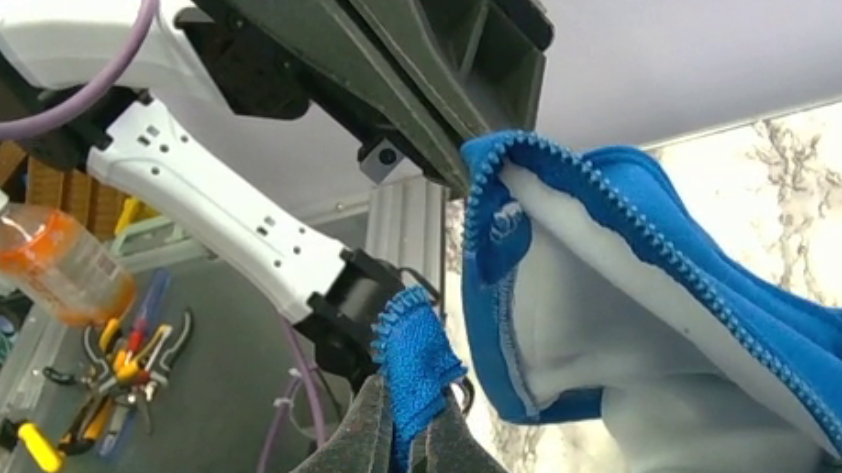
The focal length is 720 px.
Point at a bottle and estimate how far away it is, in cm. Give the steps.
Position in the image: (46, 263)
Edges: (21, 288), (77, 221)
Size in pixels = sqrt((77 - 21)**2 + (288 - 221)**2) = 87 px
Actual size ~ 10.0 cm
Distance = focal length * actual size / size in pixels = 720 * 10.0 / 87 = 82.8 cm
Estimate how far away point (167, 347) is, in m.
0.810
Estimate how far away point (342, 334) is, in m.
0.557
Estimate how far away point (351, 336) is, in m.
0.554
